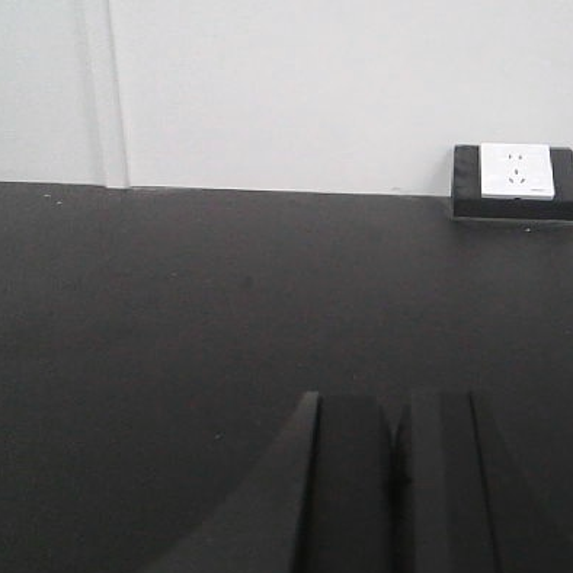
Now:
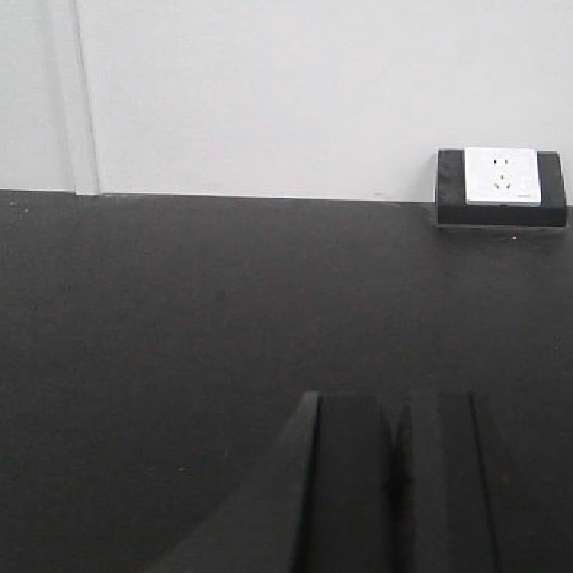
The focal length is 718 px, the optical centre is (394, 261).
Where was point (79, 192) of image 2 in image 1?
[109, 185]
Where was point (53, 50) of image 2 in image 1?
[84, 48]
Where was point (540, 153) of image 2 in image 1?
[553, 148]
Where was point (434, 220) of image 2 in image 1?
[450, 213]
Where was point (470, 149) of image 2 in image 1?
[485, 144]
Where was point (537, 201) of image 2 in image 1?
[550, 195]
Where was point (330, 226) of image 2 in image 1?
[350, 218]
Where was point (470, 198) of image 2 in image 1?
[485, 192]
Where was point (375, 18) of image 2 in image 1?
[394, 17]
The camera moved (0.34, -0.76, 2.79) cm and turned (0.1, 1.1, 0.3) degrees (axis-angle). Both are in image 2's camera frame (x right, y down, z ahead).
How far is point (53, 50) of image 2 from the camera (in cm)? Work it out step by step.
Match in image 1: (84, 48)
Lens distortion: small
Corrected for the turn = (84, 48) rotated by (-0.1, -1.1, -0.3) degrees = (67, 49)
Parallax in x = 67 - 53 = 14 px
Pixels from centre = 67 - 394 = -327 px
Depth = (focal length * move right - pixels from centre * move ahead) / parallax = (718 * 0.34 - (-327) * 2.79) / 14 = (244.12 - (-912.33)) / 14 = 1156.45 / 14 = 82.6 cm
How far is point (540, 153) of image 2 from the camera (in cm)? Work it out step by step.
Match in image 1: (553, 148)
Lens distortion: small
Corrected for the turn = (553, 148) rotated by (-0.1, -1.1, -0.3) degrees = (538, 149)
Parallax in y = 149 - 153 = -4 px, too small to triangulate
Depth ≈ 85.1 cm
